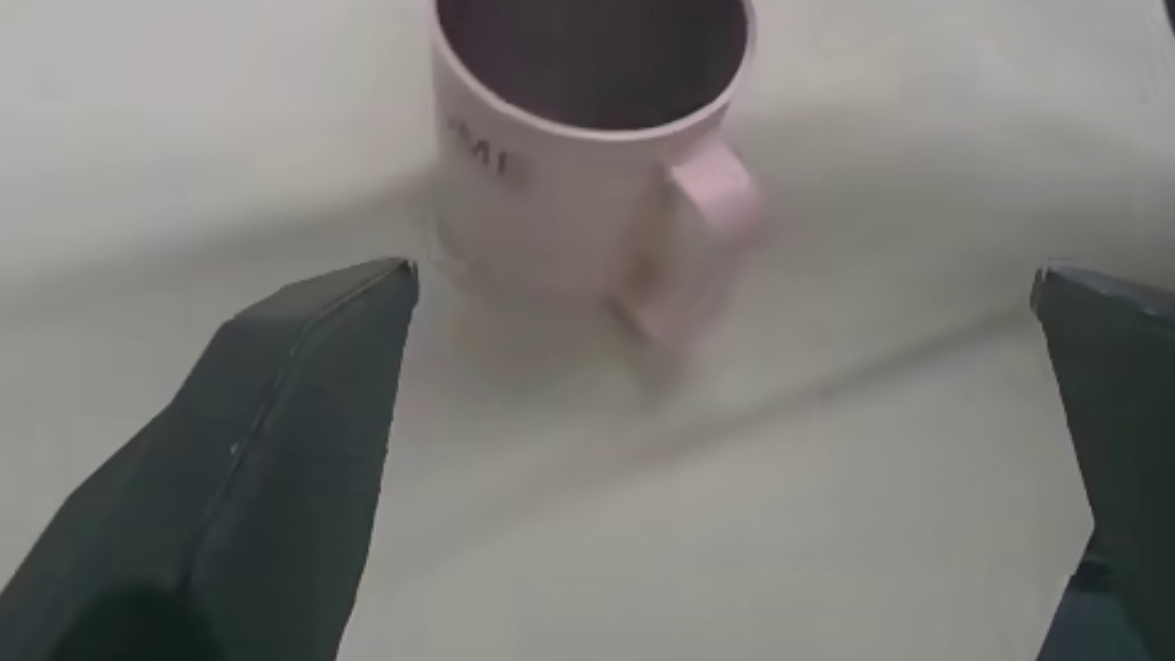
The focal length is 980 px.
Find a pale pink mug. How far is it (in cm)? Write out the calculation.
Position in the image: (640, 219)
Edges: (439, 124), (721, 118)
Apparent size = √((721 - 439)² + (124 - 118)²) = 282 px
True size ≈ 7.1 cm
Depth = focal length × true size / apparent size = 980 × 7.1 / 282 = 24.7 cm
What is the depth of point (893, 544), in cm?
27.7
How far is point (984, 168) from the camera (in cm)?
34.6
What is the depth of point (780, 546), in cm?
27.2
